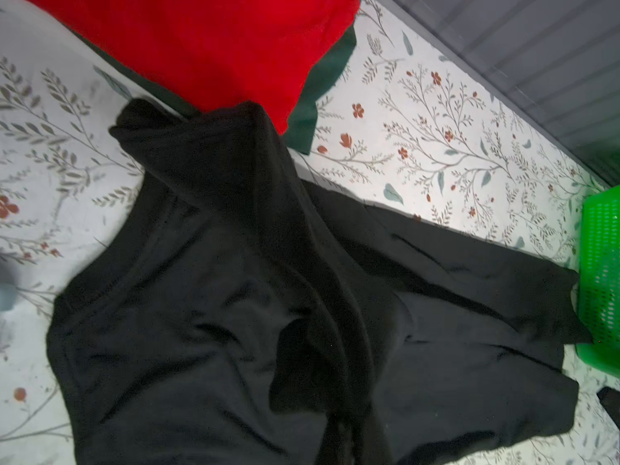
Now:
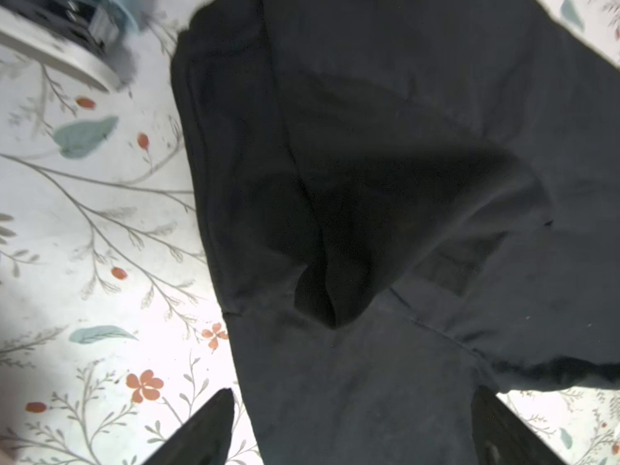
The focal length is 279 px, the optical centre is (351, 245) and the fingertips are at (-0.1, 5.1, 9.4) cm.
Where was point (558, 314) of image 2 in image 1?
[410, 415]
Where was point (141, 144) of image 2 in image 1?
[17, 398]
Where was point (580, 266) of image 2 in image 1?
[423, 372]
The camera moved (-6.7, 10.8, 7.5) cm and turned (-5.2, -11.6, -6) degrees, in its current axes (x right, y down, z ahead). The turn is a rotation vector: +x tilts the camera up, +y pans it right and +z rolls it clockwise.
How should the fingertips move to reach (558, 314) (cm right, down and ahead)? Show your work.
Match in image 1: (410, 415)
Lens distortion: small
Without the rotation = (410, 415) rotated by (5.2, 11.6, 6) degrees = (450, 399)
Shift in x = 450 - 558 = -108 px
Pixels from centre = 450 - 351 = 99 px
Depth = (focal length × move right - pixels from centre × move ahead) / shift = (279 × (-6.7) - 99 × 7.5) / (-108) = (-1869.3 - 742.5) / (-108) = -2611.8 / (-108) = 24.2 cm
Right of the camera ≈ 18.0 cm
Down from the camera ≈ 5.6 cm
Offset = (right, down, depth) - fingertips = (18.0, 5.6, 24.2) - (-0.1, 5.1, 9.4) = (18.1, 0.5, 14.8) cm
Is that point where the fingertips would close? no
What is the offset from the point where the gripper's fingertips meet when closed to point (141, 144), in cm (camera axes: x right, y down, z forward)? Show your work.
Match in image 1: (17, 398)
Lens distortion: small, but non-square pixels can throw off triangulation
Depth ≈ 15.8 cm
Right of the camera ≈ -12.0 cm
Down from the camera ≈ -5.4 cm
Offset = (right, down, depth) - fingertips = (-12.0, -5.4, 15.8) - (-0.1, 5.1, 9.4) = (-11.9, -10.5, 6.4) cm
Is that point where the fingertips would close? no
